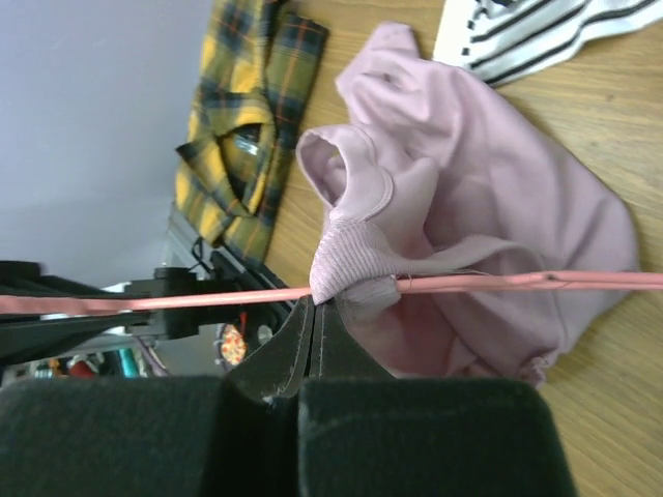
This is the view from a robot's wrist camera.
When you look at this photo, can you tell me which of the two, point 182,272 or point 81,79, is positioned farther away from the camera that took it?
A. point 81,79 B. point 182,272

A. point 81,79

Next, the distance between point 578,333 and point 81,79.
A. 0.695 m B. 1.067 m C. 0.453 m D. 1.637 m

A. 0.695 m

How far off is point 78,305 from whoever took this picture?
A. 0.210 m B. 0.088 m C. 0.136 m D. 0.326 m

A. 0.210 m

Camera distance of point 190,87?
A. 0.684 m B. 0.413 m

A. 0.684 m

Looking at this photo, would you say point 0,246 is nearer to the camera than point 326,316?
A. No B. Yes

A. No

